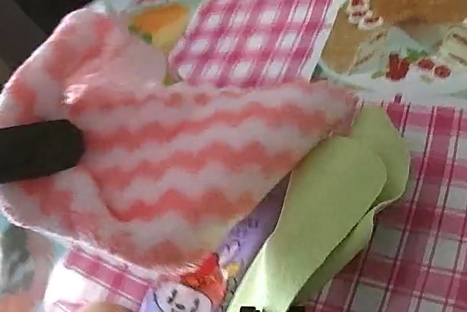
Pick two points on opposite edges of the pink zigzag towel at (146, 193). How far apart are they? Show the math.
Real size ≈ 6.5 cm
Endpoints: (125, 261), (182, 83)
Size in pixels = √((182 − 125)² + (261 − 83)²) = 187 px
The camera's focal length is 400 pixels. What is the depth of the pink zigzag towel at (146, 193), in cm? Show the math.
Depth = focal length × real size ÷ size in pixels = 400 × 6.5 ÷ 187 = 13.9 cm
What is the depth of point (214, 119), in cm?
12.3
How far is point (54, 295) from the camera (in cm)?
23.5
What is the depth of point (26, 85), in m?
0.12
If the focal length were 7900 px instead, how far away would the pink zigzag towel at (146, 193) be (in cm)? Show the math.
Depth = focal length × real size ÷ size in pixels = 7900 × 6.5 ÷ 187 = 274.6 cm
